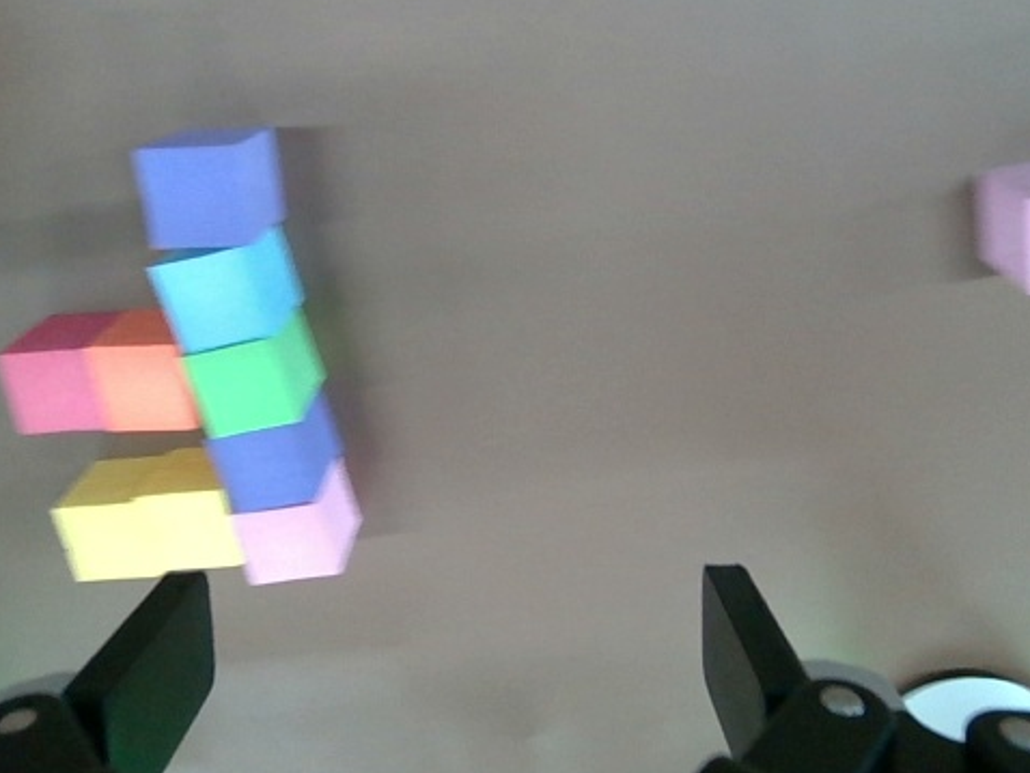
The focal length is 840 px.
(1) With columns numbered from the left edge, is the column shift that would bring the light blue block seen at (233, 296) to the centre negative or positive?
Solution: Positive.
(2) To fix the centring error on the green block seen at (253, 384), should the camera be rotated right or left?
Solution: Left.
